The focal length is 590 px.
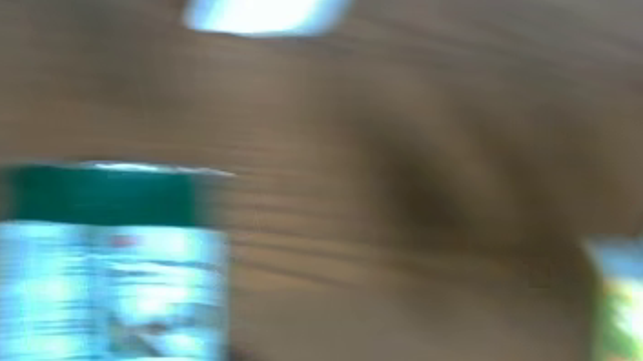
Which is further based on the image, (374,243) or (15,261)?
(374,243)

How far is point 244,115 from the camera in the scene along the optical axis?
45.8 centimetres

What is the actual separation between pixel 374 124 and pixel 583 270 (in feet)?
0.851

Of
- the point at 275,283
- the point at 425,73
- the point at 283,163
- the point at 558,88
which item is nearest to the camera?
the point at 275,283

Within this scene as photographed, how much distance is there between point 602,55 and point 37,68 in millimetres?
604

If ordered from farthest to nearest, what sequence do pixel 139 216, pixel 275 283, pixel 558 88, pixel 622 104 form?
pixel 622 104 > pixel 558 88 > pixel 275 283 > pixel 139 216

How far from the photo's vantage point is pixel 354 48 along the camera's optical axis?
0.531 meters

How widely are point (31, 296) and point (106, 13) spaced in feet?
0.694

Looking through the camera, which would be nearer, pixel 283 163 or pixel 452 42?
pixel 283 163

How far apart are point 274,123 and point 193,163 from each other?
0.253ft

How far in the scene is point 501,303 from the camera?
1.747ft

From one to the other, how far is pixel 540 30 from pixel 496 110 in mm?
131

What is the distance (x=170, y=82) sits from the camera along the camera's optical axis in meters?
0.434

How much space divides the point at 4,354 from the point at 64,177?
0.116 metres

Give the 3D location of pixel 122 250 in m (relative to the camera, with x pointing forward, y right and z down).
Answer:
(0.370, -0.129, 0.045)

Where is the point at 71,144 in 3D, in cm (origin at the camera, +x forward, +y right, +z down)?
(38.4, -16.8, -2.4)

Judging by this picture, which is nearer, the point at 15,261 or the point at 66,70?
the point at 15,261

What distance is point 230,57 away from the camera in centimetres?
46.6

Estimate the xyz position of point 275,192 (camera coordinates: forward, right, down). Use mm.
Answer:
(451, -36, 9)

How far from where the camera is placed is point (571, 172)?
24.72 inches

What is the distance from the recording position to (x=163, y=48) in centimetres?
43.9

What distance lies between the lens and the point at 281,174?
18.07 inches

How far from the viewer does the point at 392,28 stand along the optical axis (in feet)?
1.843
